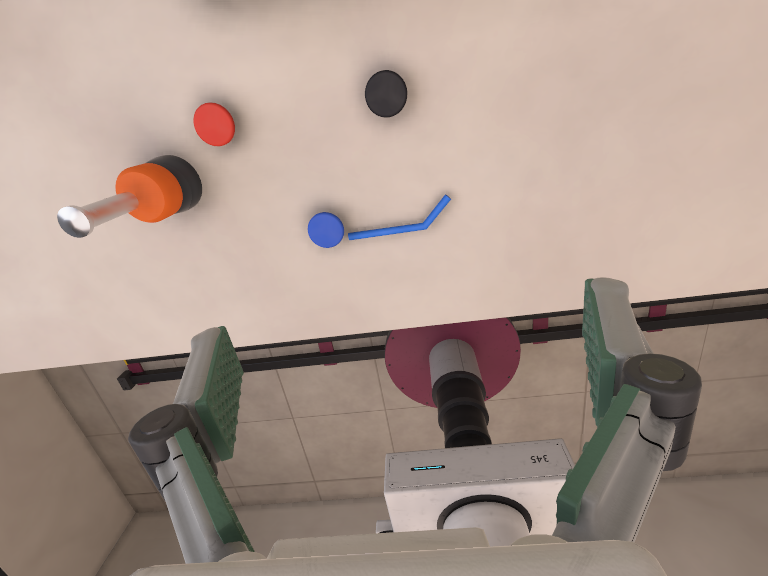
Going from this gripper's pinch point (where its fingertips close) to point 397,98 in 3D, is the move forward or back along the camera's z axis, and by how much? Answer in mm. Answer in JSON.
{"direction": "forward", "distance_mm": 355}

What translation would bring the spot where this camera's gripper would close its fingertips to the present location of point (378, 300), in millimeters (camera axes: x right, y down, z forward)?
(-16, 5, 518)

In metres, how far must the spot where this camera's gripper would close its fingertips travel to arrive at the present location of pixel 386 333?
1.471

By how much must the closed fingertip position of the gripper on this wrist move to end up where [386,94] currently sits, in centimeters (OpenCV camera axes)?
(-0.3, -26.8, 35.4)

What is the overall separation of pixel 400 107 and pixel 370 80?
50 mm

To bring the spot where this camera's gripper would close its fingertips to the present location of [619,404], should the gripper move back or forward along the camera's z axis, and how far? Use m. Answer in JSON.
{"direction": "back", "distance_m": 0.068}

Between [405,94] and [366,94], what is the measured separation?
0.051 meters

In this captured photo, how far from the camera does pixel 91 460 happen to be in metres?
2.019

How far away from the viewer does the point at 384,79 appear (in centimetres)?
50.3

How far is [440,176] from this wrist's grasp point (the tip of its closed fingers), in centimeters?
46.6

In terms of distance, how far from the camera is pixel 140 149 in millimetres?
582

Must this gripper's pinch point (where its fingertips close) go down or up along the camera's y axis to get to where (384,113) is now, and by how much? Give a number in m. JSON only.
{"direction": "up", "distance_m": 0.248}

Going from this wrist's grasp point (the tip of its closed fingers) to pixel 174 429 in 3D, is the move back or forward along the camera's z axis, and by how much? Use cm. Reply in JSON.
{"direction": "back", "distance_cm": 5.1}

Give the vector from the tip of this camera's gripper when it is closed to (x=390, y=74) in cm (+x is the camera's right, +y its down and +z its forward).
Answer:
(0.2, -28.9, 34.3)

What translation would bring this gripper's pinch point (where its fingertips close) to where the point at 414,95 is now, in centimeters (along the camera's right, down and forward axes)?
(3.5, -27.8, 37.7)

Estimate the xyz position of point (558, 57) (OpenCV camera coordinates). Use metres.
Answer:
(0.226, -0.298, 0.507)

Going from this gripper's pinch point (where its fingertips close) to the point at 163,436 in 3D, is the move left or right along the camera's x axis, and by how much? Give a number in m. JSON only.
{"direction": "left", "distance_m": 0.065}

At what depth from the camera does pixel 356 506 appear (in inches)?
81.73

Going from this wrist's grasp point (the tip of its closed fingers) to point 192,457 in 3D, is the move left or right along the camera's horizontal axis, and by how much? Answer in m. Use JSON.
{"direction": "left", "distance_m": 0.054}

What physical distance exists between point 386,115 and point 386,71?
0.051 m
